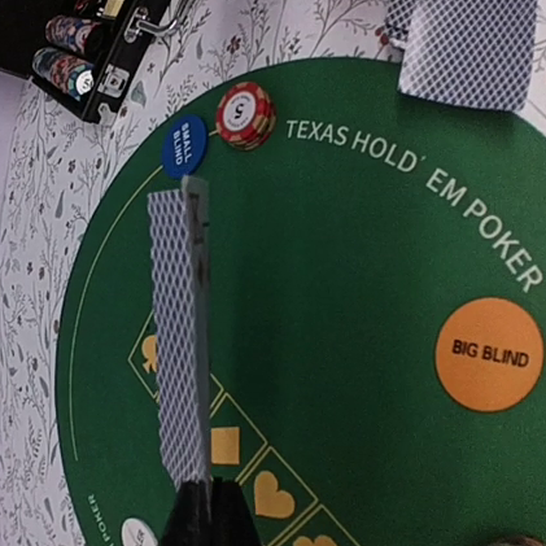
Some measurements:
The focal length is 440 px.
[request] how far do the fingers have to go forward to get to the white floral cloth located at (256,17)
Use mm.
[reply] 267 millimeters
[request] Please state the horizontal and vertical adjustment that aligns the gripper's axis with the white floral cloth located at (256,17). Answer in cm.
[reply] 3.3 centimeters right and 13.3 centimeters up
